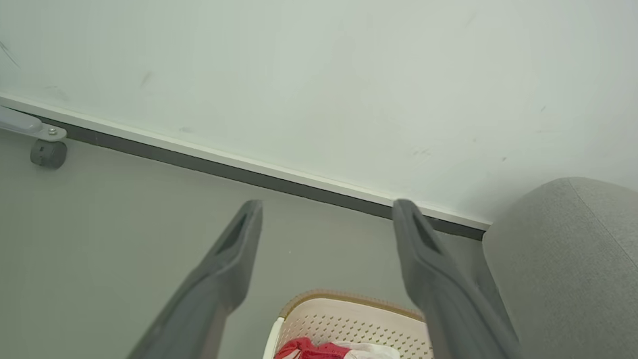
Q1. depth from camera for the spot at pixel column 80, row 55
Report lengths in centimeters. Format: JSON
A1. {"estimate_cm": 62.0}

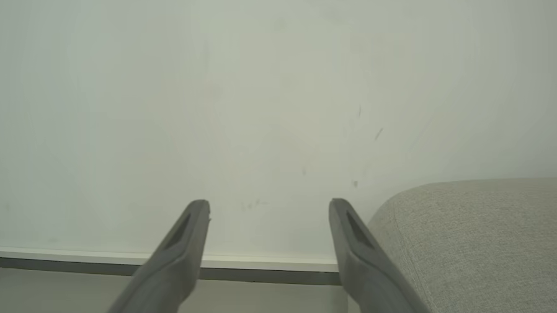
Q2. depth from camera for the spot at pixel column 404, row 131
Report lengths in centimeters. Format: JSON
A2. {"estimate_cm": 49.3}

